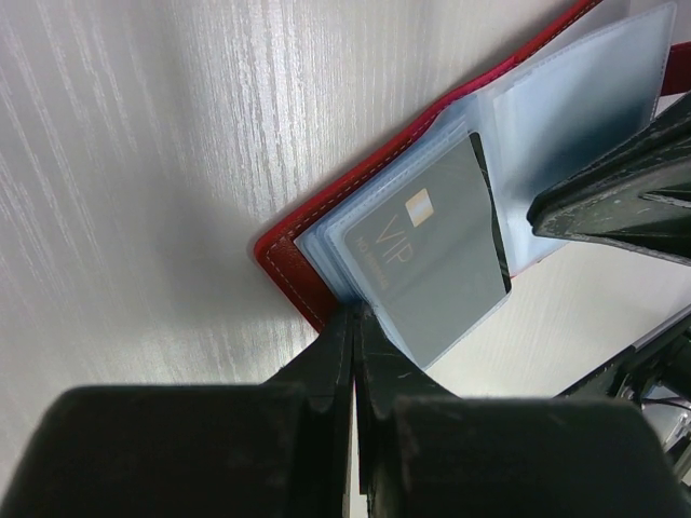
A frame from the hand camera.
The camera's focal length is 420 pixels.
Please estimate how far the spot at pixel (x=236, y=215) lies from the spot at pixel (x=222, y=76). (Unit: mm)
35 millimeters
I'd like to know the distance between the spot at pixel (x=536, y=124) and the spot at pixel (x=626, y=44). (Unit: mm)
41 millimeters
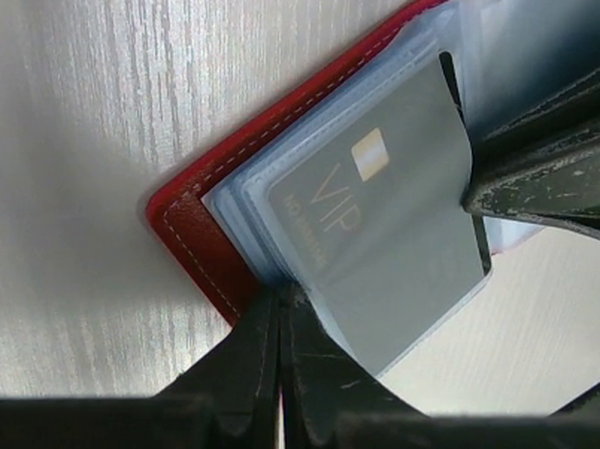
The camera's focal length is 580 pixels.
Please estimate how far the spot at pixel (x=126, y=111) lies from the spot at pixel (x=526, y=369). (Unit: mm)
251 millimeters
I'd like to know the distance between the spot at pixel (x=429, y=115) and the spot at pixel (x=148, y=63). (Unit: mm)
68 millimeters
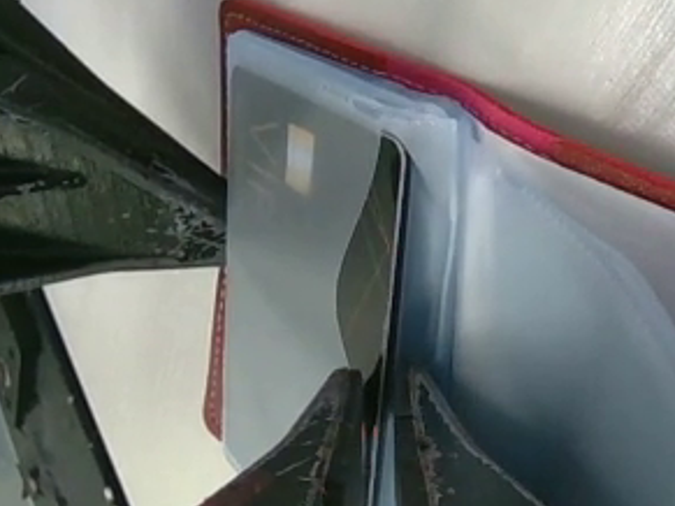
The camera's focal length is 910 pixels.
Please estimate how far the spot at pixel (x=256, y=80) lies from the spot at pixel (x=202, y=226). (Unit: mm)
34 millimeters
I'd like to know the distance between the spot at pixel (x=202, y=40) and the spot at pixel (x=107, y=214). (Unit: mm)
48 millimeters
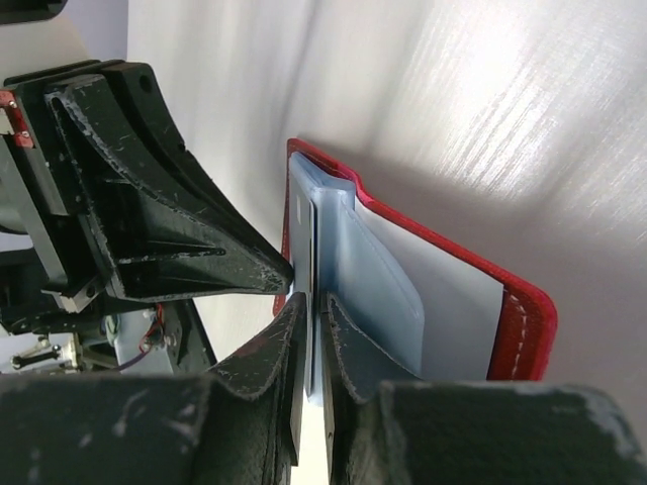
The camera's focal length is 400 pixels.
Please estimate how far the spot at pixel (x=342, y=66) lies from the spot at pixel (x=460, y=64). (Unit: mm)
60 millimeters
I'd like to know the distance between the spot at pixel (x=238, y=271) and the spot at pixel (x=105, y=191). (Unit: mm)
66 millimeters
